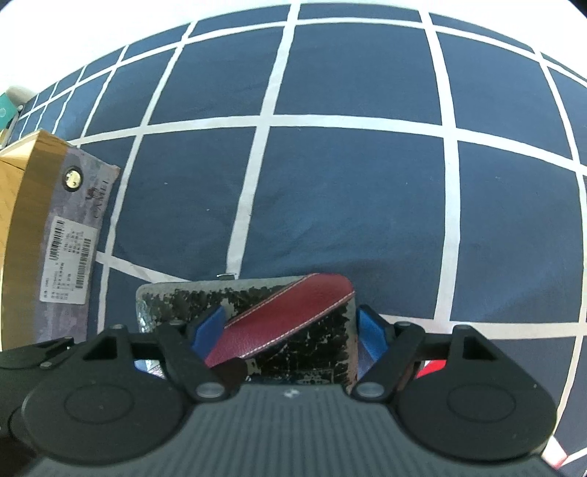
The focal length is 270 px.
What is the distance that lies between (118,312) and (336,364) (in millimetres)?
217

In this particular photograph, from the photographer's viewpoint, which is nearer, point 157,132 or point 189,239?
point 189,239

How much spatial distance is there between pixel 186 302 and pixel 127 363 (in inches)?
3.35

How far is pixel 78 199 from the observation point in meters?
0.21

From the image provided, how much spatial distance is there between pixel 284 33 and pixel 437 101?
7.01 inches

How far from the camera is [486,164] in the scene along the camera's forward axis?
0.548 ft

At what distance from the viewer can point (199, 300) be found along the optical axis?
14.6cm

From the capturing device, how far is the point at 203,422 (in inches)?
1.74

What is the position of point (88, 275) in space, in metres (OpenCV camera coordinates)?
(-0.219, 0.033, 0.237)

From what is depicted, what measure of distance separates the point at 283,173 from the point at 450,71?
190 mm

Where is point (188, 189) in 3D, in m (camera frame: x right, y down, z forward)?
(-0.089, -0.049, 0.225)

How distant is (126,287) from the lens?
0.23 meters

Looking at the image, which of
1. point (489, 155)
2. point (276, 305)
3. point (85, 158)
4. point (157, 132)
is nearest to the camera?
point (276, 305)

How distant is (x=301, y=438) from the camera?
4.2 cm

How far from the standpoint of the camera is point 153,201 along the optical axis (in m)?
0.23

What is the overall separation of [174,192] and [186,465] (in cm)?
23.1

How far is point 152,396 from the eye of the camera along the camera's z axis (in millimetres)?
49

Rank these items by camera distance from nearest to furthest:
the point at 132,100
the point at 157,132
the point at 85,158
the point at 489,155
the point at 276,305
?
the point at 276,305, the point at 489,155, the point at 85,158, the point at 157,132, the point at 132,100

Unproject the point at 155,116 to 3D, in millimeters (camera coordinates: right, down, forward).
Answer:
(-152, -143, 256)

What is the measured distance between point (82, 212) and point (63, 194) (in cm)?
3.2

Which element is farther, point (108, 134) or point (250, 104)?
point (108, 134)

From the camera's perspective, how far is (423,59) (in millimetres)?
192

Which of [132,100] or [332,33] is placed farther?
[132,100]
